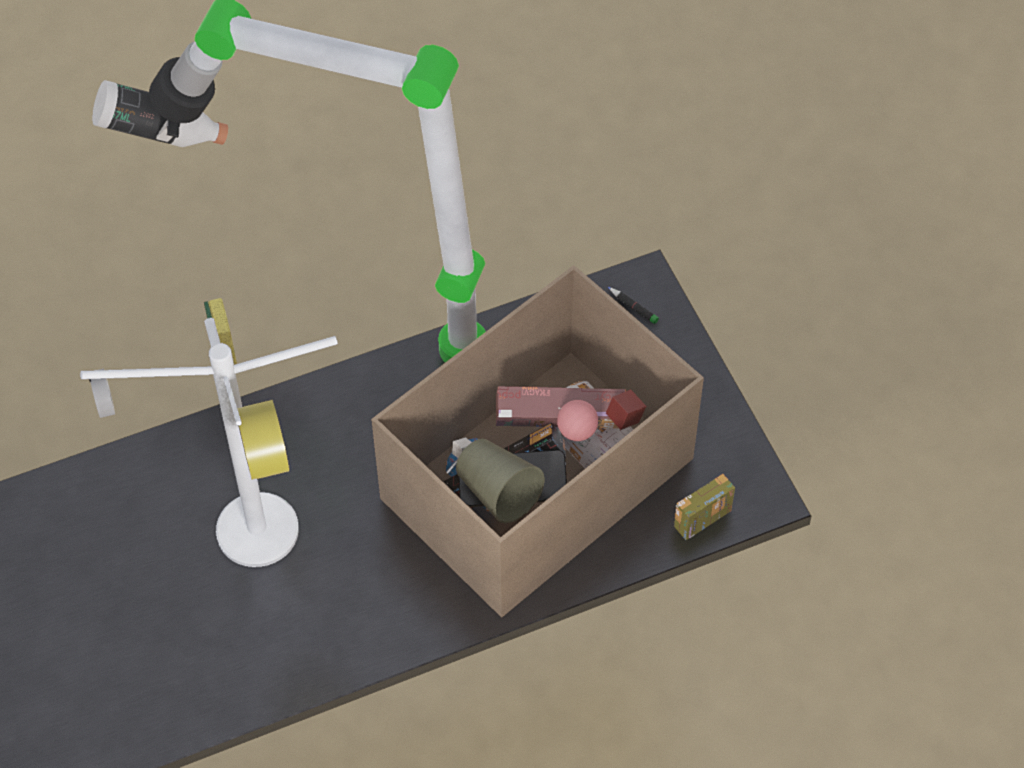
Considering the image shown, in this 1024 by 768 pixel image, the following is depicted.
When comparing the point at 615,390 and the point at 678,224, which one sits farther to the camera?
the point at 678,224

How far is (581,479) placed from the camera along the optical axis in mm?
2936

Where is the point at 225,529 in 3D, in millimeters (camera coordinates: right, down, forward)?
(-409, 208, 3124)

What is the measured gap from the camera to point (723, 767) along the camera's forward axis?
12.217 ft

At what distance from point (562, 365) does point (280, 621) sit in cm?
58.3

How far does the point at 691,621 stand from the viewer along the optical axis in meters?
3.87

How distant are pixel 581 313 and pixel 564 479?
285 mm

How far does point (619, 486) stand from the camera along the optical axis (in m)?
3.06

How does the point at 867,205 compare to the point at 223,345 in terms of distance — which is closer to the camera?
the point at 223,345

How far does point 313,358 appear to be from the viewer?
417.3 cm

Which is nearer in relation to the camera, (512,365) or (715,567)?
(512,365)

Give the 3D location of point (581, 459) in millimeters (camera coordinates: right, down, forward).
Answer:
(100, 108, 3133)

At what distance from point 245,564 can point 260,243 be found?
1334mm

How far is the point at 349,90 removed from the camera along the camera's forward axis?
452.7 cm

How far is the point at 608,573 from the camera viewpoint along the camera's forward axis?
309.9 centimetres

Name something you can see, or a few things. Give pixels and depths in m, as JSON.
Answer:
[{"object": "ball", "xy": [577, 420], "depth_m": 3.003}]

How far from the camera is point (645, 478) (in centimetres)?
311.1

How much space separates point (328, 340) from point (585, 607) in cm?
58.5
